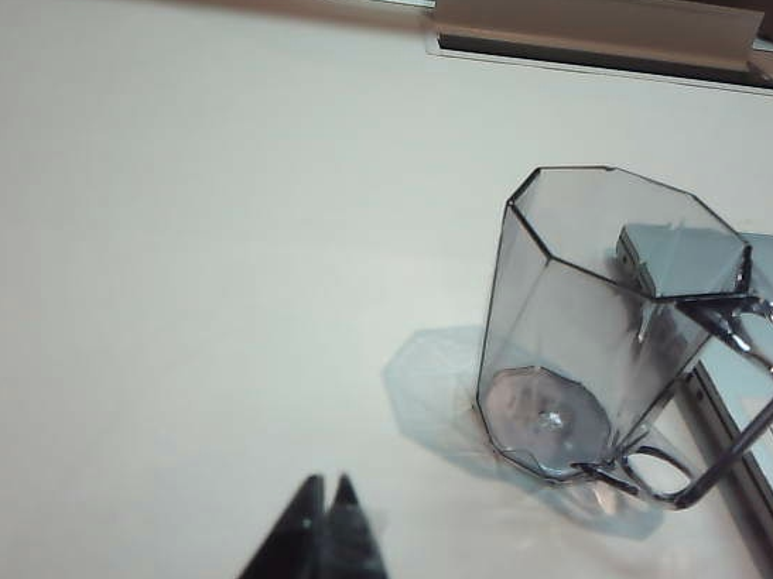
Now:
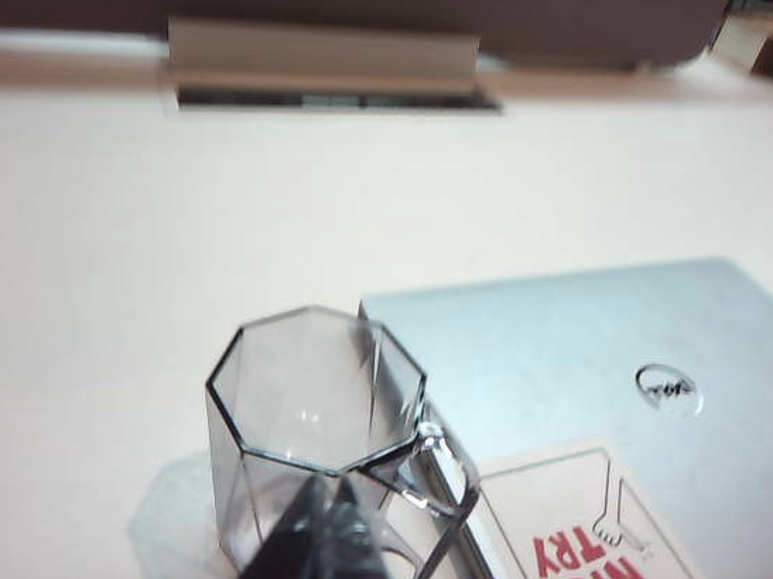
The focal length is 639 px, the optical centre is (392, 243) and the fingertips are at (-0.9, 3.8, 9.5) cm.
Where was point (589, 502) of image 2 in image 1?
out of view
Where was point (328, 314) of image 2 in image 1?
[629, 176]
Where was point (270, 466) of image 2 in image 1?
[578, 279]
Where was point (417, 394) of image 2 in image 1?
[738, 263]
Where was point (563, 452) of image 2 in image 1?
out of view
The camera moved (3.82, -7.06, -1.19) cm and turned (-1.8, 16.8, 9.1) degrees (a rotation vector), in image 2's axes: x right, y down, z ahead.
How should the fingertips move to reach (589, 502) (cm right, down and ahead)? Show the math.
Match in image 1: out of view, so can't triangulate
Depth by eye ≈ 31.2 cm
Right of the camera = (x − centre x) × depth / focal length = (589 − 392) × 31.2 / 639 = 9.6 cm
Down from the camera = (y − centre y) × depth / focal length = (502 − 243) × 31.2 / 639 = 12.6 cm
Offset = (right, down, depth) − fingertips = (9.6, 12.6, 31.2) − (-0.9, 3.8, 9.5) = (10.5, 8.8, 21.7) cm
Between the fingers? no
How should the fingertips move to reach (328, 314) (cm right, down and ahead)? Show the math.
Match in image 1: (629, 176)
Lens distortion: small
Without the rotation = (629, 176) rotated by (1.8, -16.8, -9.1) degrees = (419, 140)
Parallax in y = 140 − 314 = -174 px
Pixels from centre = 140 − 243 = -103 px
Depth = (focal length × move down − pixels from centre × move ahead) / parallax = (639 × (-7.06) − (-103) × (-1.19)) / (-174) = (-4511.34 − 122.57) / (-174) = -4633.91 / (-174) = 26.6 cm
Right of the camera = (x − centre x) × depth / focal length = (328 − 392) × 26.6 / 639 = -2.7 cm
Down from the camera = (y − centre y) × depth / focal length = (314 − 243) × 26.6 / 639 = 3.0 cm
Offset = (right, down, depth) − fingertips = (-2.7, 3.0, 26.6) − (-0.9, 3.8, 9.5) = (-1.8, -0.8, 17.1) cm
Between the fingers? no
